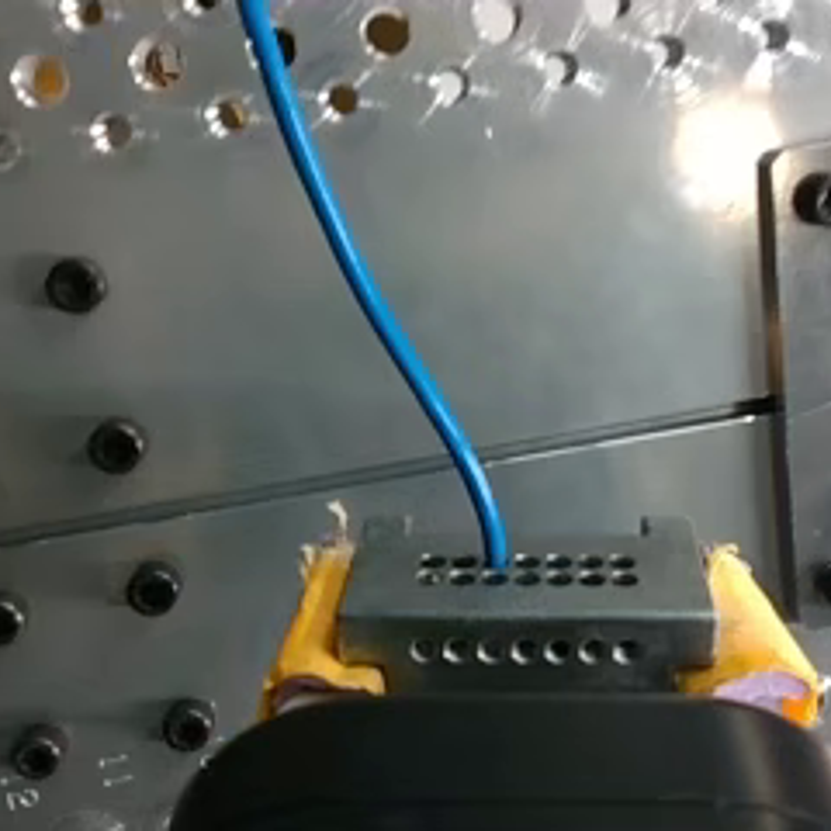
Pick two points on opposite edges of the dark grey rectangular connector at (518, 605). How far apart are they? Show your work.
Physical size ≈ 3.9 cm
Edge pixels: (344, 605), (711, 605)
Size in pixels = 711 - 344 = 367 px
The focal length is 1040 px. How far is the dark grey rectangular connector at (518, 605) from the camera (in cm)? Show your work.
Distance from the camera = focal length · physical size / size in pixels = 1040 · 3.9 / 367 = 11.1 cm
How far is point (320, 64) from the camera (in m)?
0.185
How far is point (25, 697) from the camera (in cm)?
21.1
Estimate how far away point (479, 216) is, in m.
0.196
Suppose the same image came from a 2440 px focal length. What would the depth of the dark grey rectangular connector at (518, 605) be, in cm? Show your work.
Distance from the camera = focal length · physical size / size in pixels = 2440 · 3.9 / 367 = 25.9 cm
